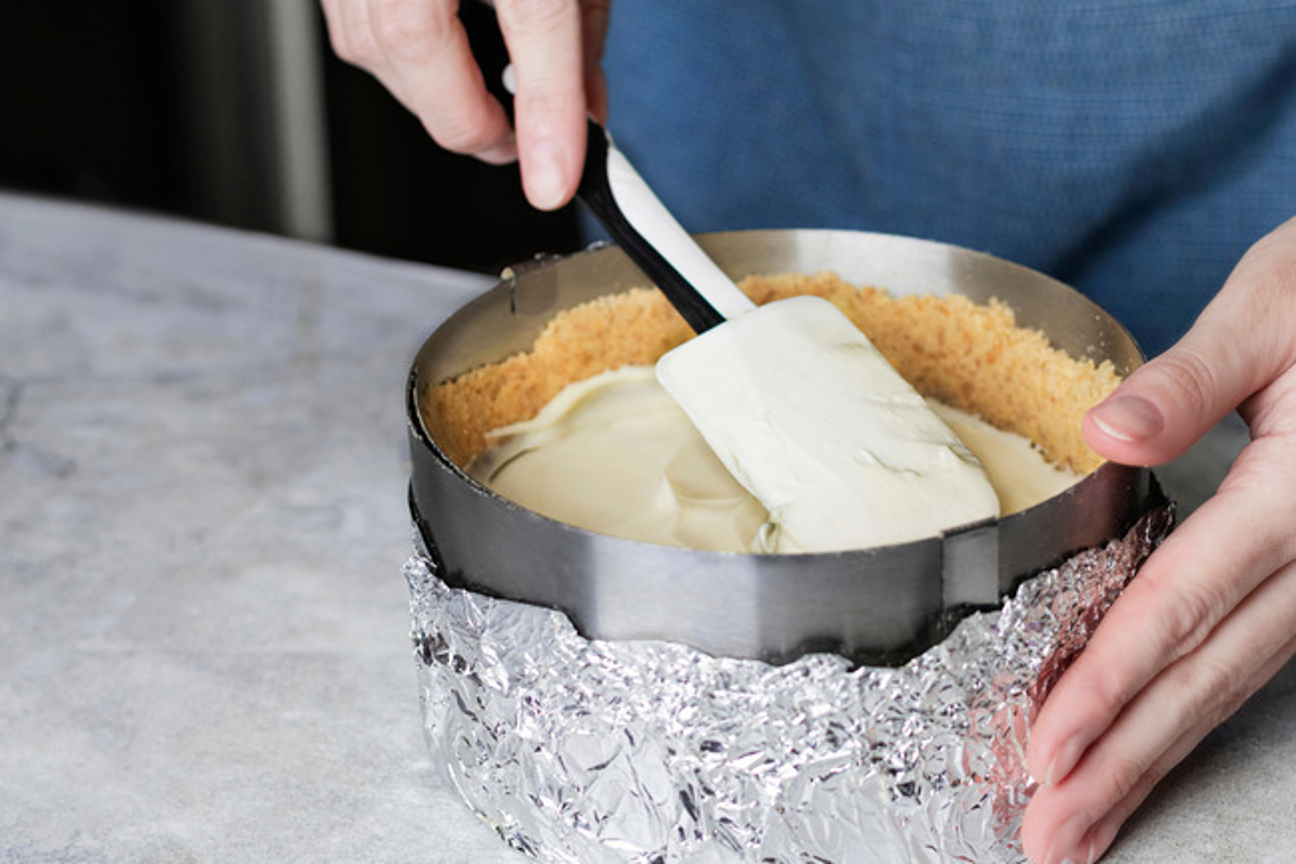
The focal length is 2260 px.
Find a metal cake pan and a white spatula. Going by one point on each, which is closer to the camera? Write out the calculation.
Metal cake pan: at (759, 583), depth ≈ 52.7 cm
White spatula: at (791, 394), depth ≈ 60.4 cm
Depths: 52.7 < 60.4
Answer: metal cake pan
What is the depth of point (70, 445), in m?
0.792
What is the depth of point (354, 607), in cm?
70.4
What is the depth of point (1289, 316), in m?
0.587
